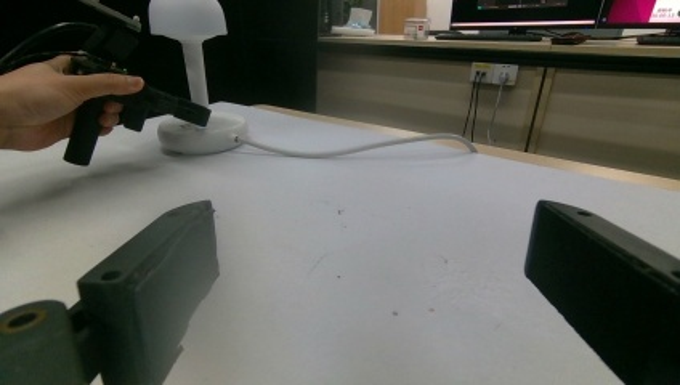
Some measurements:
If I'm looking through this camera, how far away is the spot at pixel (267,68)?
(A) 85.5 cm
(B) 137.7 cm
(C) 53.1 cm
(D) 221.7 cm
(B) 137.7 cm
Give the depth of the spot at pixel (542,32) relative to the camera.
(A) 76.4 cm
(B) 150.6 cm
(B) 150.6 cm
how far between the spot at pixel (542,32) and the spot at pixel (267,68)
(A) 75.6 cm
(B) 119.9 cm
(B) 119.9 cm
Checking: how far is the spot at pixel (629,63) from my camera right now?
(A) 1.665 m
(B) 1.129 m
(B) 1.129 m
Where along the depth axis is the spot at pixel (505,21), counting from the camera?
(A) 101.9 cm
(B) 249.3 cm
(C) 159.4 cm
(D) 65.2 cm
(C) 159.4 cm
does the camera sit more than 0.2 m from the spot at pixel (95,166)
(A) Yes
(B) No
(A) Yes
